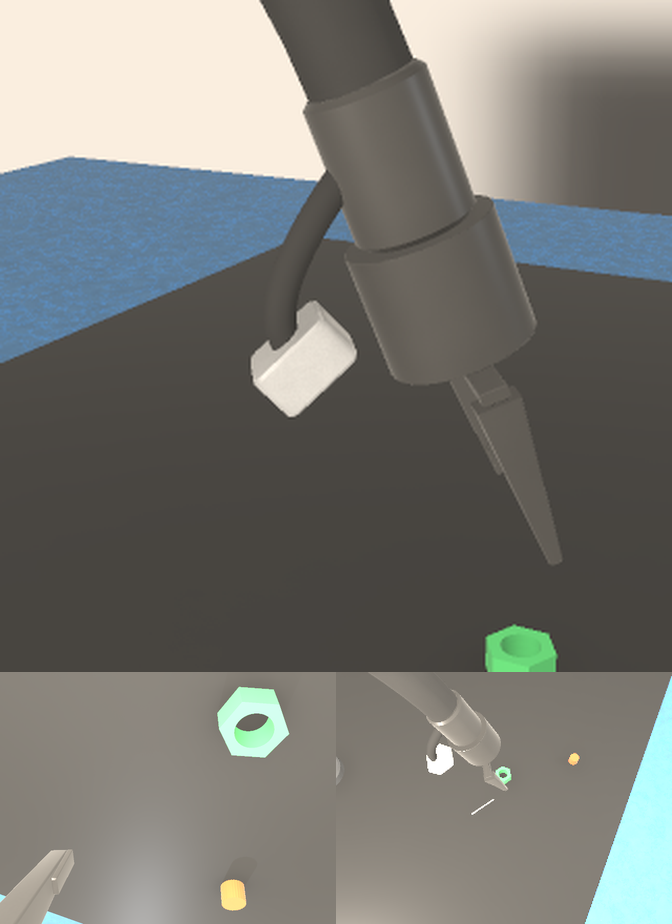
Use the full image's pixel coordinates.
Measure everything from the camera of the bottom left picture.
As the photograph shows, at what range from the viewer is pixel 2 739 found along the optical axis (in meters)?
0.219

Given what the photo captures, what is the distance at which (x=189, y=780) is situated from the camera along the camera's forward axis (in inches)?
9.14

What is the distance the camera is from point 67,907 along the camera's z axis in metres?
0.343

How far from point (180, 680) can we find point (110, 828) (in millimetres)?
126

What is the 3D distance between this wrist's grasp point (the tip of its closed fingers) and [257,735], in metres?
0.107

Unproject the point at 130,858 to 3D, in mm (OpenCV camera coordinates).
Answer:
(-31, 49, 289)

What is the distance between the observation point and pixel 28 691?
19.7 centimetres

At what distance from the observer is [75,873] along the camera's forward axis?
30.7cm

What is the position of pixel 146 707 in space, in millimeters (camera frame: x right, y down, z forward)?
(-12, -50, 199)

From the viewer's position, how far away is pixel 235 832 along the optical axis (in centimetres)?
26.2

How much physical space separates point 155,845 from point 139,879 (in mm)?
49

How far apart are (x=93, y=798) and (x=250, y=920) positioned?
0.202 m

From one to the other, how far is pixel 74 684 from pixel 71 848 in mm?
138

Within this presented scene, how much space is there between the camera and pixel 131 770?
0.229 m

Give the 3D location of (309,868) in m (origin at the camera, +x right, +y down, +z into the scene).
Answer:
(0.115, 0.057, 0.287)

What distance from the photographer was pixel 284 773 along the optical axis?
0.224m

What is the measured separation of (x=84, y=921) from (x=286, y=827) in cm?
22.3

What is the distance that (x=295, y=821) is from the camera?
0.827 ft

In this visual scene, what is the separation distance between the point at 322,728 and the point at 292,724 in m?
0.018
